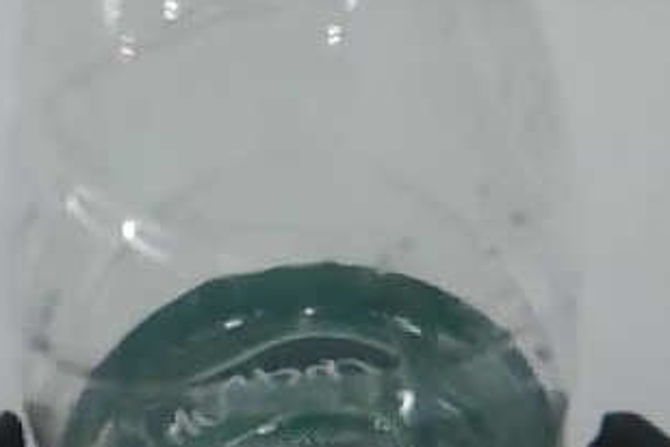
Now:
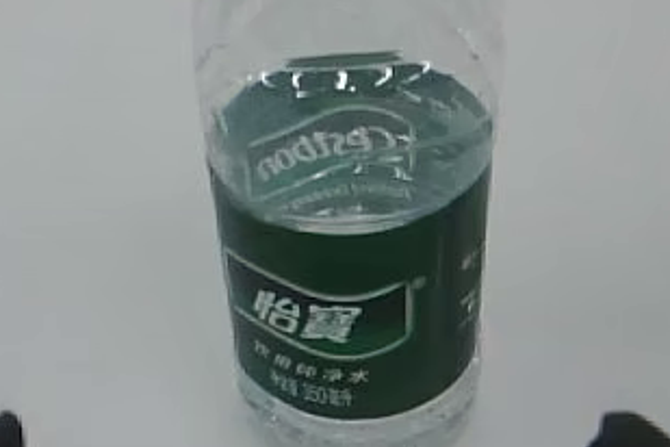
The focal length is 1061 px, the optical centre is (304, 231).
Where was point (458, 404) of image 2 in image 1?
out of view
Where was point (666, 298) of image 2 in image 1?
out of view
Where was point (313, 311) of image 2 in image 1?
out of view
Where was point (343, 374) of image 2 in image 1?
out of view
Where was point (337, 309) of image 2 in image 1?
out of view
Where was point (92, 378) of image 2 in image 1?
out of view
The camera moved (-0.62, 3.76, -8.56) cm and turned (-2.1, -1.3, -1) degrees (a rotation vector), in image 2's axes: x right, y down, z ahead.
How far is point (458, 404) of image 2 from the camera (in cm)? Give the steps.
In image 1: out of view, so can't triangulate
Depth by eye ≈ 23.7 cm
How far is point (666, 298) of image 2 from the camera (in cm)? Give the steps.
In image 1: out of view, so can't triangulate
Depth by eye ≈ 28.5 cm
